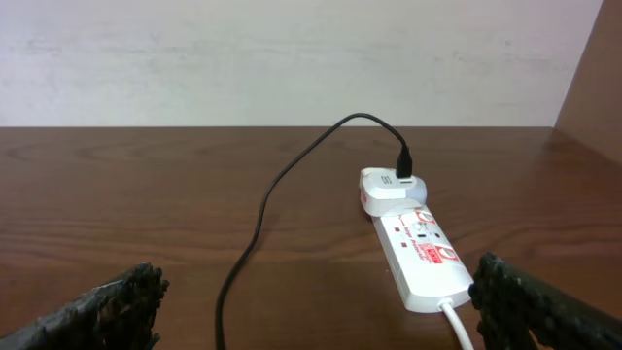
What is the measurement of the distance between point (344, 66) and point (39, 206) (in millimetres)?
501

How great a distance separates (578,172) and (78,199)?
724 millimetres

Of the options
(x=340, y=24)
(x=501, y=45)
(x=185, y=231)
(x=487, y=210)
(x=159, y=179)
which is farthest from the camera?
(x=501, y=45)

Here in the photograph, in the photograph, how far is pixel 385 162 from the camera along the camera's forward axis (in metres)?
0.501

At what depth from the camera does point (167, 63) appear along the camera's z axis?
0.550 meters

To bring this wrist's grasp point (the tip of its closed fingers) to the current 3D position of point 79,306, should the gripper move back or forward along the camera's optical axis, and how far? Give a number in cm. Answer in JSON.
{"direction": "back", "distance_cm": 2.5}

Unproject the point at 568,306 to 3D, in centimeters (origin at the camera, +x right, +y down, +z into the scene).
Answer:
(5.3, 2.7, 6.4)

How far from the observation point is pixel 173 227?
0.358 metres

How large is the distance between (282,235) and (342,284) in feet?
0.294

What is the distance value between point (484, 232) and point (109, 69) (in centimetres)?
63.4

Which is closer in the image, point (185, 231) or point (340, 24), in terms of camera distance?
point (185, 231)

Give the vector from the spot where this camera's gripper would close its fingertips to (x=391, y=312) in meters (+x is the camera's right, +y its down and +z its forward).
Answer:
(0.071, 0.084, 0.174)

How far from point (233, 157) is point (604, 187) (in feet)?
1.816

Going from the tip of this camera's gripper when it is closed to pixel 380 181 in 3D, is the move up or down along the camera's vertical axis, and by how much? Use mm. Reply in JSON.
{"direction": "up", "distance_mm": 26}

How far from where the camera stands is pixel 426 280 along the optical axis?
0.269 meters

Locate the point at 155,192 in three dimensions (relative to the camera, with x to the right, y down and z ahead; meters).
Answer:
(-0.201, 0.026, 0.416)

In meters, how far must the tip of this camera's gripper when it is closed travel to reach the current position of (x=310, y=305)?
0.196

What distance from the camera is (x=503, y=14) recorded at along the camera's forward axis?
0.548 metres

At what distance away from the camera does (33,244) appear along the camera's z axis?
331mm

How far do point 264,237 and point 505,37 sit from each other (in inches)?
22.15

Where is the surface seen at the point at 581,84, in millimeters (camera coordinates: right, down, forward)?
(523, -171, 596)

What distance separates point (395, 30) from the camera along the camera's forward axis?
21.63 inches

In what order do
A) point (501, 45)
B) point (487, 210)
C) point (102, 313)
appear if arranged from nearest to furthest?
point (102, 313) → point (487, 210) → point (501, 45)

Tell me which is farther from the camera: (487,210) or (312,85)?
(312,85)

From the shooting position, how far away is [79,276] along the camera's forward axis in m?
0.296

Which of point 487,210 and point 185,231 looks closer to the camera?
point 185,231

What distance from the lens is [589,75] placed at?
582 mm
